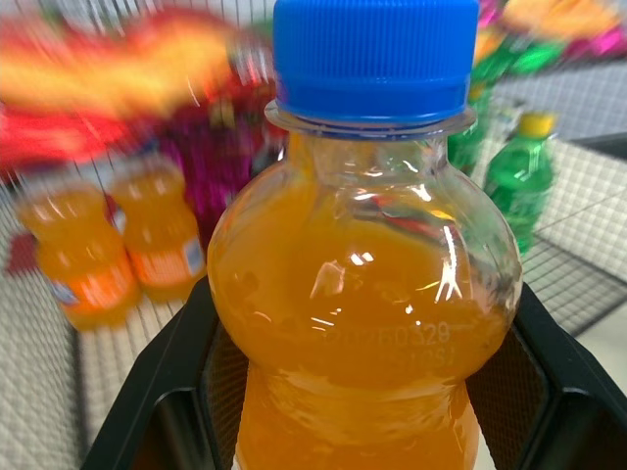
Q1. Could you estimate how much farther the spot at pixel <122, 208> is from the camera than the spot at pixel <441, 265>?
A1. 25.8 centimetres

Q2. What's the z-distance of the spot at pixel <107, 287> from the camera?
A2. 32.0 centimetres

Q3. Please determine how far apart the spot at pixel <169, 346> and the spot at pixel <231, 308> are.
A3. 1.2 centimetres

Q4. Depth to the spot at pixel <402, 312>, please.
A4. 6.1 centimetres

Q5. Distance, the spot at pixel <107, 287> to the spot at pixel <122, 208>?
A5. 6.8 centimetres

